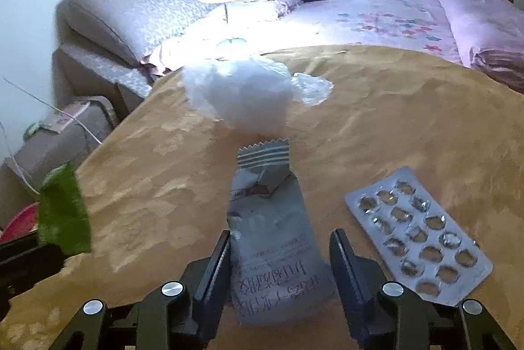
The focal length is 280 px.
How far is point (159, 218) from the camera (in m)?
0.176
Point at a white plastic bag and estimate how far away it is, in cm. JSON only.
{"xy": [252, 92], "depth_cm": 18.9}
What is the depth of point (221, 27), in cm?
98.0
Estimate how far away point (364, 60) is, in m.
0.319
